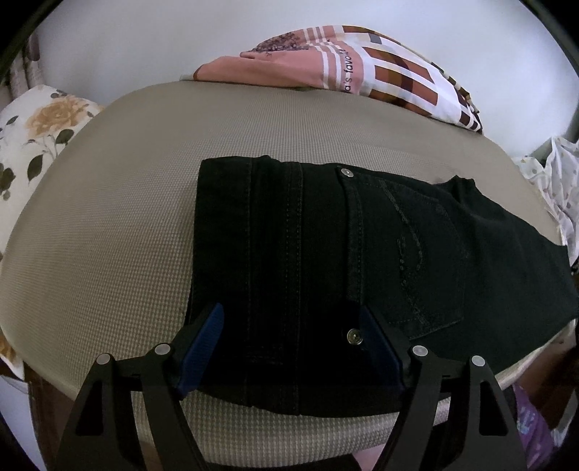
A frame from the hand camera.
Compare the depth of the point at <465, 153> and the point at <346, 138>. Which is farther?
Answer:
The point at <465, 153>
Tell me if the point at <379, 162> is nearer to the camera than 23 inches.
Answer:
Yep
Find the depth of the point at <320, 92>. [inches] A rough figure will do.
Answer:
Roughly 13 inches
Answer this for the image: the point at <395, 263> closer to the camera than the point at <207, 326>?
Answer:
Nope
